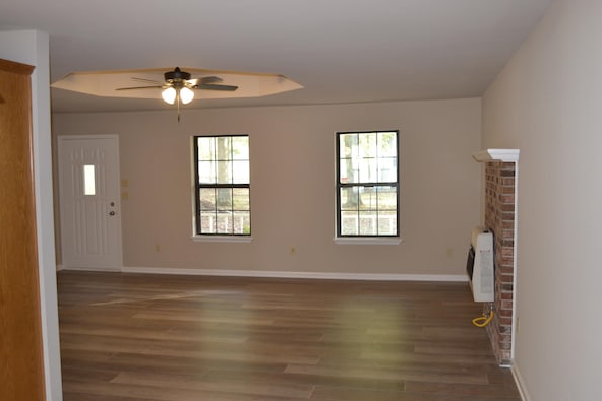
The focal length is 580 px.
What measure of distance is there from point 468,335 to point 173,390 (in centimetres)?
259

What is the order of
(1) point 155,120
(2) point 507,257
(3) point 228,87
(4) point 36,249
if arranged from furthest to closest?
(1) point 155,120, (3) point 228,87, (2) point 507,257, (4) point 36,249

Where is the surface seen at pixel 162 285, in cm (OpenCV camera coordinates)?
(-178, 110, 746)

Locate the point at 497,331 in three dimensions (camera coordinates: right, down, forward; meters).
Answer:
(1.50, 1.00, 4.43)

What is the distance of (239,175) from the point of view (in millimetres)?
8054

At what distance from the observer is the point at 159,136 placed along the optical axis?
321 inches

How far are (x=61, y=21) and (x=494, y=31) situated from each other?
2.52 metres

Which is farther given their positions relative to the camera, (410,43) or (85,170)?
(85,170)

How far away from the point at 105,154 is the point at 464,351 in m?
5.87

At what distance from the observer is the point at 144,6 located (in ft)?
9.56

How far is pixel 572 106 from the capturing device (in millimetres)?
2530

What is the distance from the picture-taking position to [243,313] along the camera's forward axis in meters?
6.03

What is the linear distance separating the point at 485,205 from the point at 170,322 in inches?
130

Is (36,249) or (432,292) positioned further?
(432,292)

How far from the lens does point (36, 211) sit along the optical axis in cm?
338

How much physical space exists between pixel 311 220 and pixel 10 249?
4.88 meters

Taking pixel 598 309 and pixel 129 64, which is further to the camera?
pixel 129 64

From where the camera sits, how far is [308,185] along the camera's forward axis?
7.71 meters

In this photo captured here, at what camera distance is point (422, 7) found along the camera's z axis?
118 inches

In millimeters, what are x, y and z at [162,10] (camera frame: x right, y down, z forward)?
(-713, -977, 2993)

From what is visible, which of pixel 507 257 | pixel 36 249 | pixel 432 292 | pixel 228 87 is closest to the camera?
pixel 36 249

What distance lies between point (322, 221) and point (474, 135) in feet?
7.26

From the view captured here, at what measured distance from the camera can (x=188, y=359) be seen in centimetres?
463
